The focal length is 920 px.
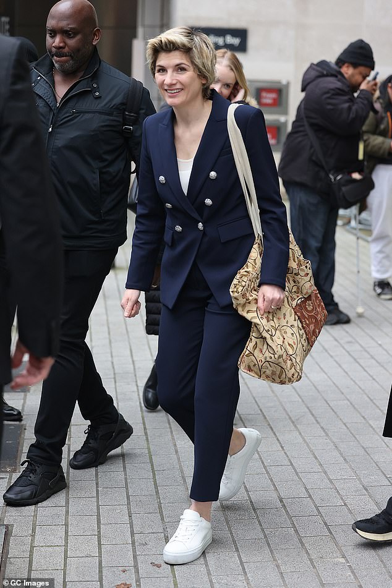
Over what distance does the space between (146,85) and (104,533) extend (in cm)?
1149

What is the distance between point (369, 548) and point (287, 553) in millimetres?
345

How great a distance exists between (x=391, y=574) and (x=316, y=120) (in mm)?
4772

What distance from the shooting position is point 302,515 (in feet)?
13.4

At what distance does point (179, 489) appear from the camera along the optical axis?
436cm

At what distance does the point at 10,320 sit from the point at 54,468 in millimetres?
1643

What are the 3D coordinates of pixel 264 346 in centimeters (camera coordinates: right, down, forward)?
(27, 20, 359)

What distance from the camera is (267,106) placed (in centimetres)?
1357

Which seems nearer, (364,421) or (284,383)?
(284,383)

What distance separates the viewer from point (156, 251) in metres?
4.04

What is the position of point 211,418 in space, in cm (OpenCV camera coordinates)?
(6, 50, 367)

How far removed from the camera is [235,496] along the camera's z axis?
430 cm

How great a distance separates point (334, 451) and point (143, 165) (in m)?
1.96

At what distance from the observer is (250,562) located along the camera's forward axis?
365 cm

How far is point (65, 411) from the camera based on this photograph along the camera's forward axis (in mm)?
4234

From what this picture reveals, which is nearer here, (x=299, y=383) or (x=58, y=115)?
(x=58, y=115)

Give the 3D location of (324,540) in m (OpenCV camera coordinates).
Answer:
(0.53, 1.02, 3.84)

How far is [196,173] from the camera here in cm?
364

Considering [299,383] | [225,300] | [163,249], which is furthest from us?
[299,383]

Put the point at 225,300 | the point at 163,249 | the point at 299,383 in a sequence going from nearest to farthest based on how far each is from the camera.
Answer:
the point at 225,300 → the point at 163,249 → the point at 299,383

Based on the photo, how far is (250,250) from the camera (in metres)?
3.70

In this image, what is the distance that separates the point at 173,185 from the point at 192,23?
33.1 feet

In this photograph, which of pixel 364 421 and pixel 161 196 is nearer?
pixel 161 196
